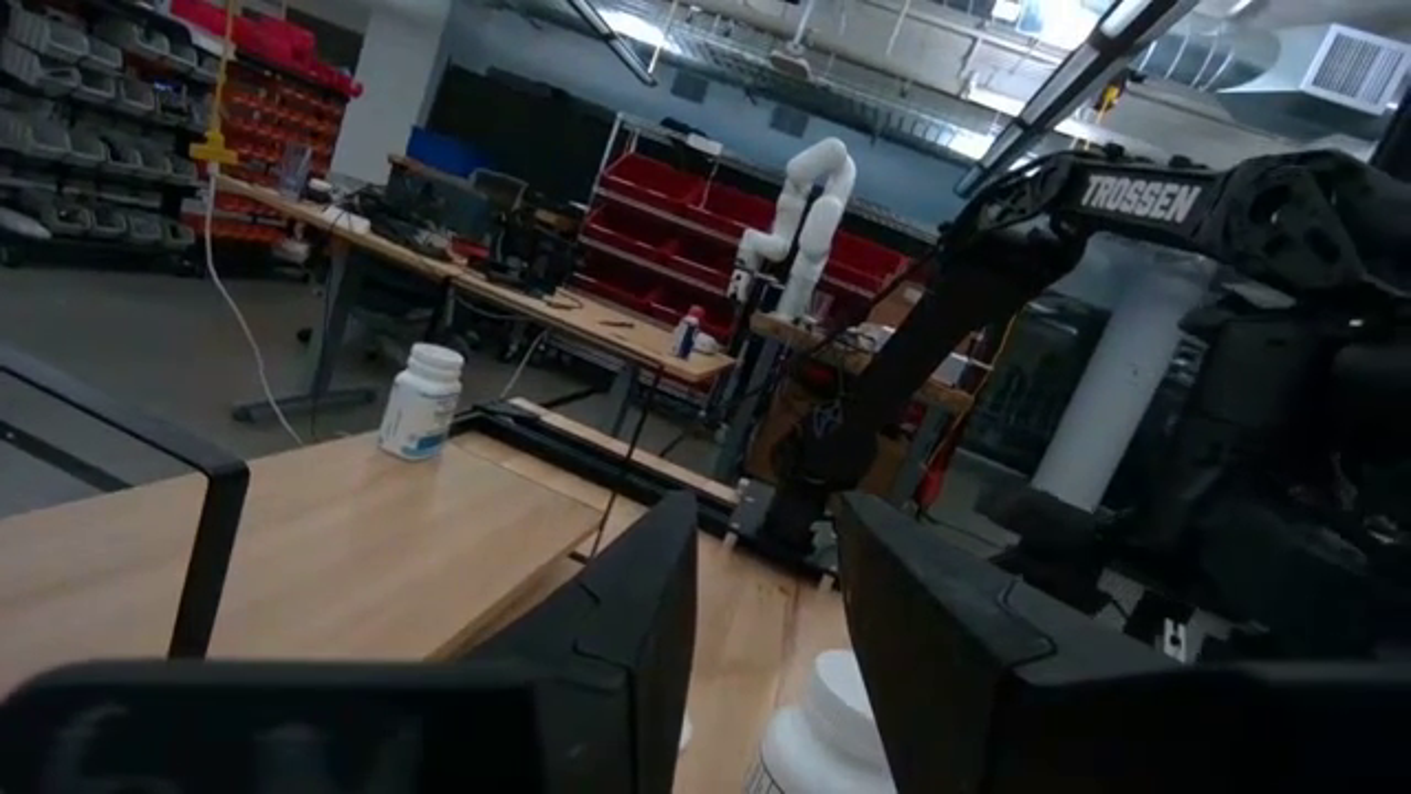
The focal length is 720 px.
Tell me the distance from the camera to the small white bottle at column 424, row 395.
Roughly 54.8 centimeters
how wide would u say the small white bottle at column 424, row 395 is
Roughly 4.9 centimeters
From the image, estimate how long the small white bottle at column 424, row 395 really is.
Roughly 8.9 centimeters
